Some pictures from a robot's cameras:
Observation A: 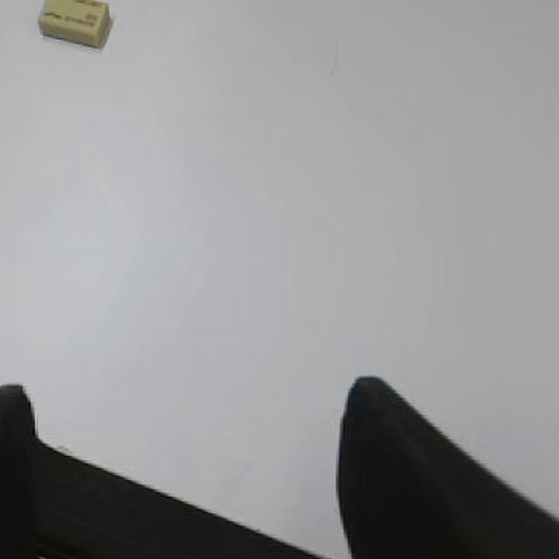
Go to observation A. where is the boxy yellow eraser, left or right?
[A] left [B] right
A

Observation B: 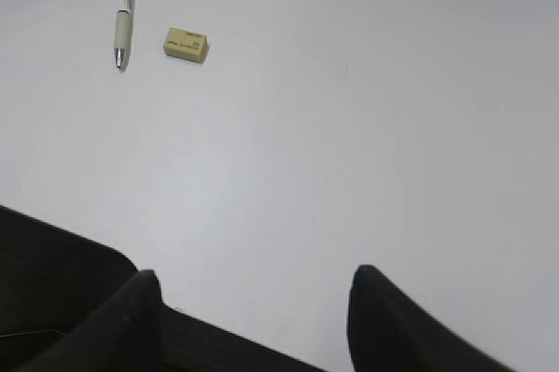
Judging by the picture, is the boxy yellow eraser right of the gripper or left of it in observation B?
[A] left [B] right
A

